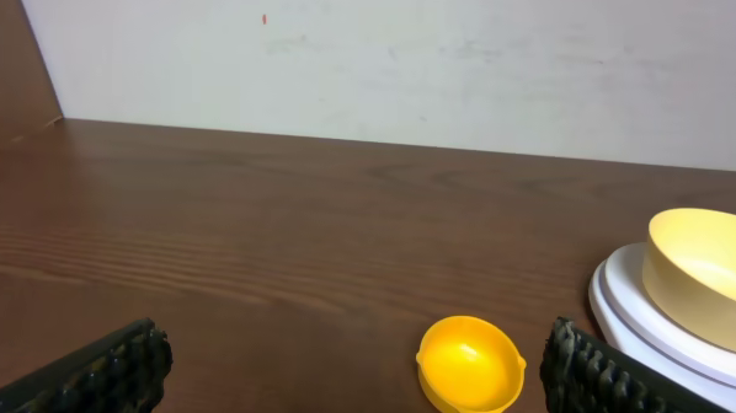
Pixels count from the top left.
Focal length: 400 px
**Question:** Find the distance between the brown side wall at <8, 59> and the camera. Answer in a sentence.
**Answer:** The depth is 53.0 cm.

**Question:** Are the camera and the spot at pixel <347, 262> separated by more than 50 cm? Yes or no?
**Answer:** No

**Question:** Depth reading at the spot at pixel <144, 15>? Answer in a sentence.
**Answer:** I'd estimate 54.3 cm.

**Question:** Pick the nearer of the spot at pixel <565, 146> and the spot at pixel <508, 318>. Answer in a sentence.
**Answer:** The spot at pixel <508, 318> is nearer.

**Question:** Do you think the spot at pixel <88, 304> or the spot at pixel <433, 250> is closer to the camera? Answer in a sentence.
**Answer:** The spot at pixel <88, 304> is closest.

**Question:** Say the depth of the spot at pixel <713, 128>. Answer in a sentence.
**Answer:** I'd estimate 56.7 cm.

